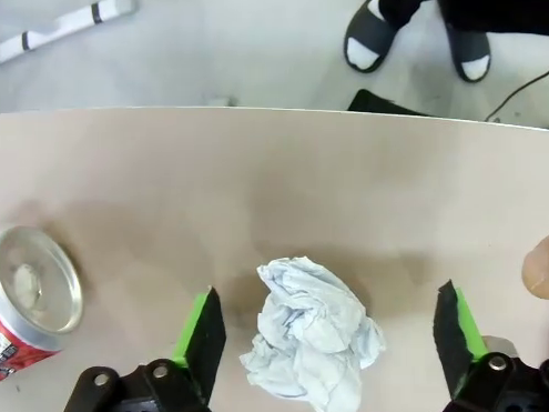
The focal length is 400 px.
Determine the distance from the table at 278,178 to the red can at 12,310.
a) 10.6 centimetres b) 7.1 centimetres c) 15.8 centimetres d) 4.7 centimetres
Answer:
a
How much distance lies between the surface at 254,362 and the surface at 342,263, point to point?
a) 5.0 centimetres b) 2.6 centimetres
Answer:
a
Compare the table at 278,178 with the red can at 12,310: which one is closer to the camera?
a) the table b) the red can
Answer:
b
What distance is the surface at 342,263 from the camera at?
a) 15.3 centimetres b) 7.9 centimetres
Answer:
a
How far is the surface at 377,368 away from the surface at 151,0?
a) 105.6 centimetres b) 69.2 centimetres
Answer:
a
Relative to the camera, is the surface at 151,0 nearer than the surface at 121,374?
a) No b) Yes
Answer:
a
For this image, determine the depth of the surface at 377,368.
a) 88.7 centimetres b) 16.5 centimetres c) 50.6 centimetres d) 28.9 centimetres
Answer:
b
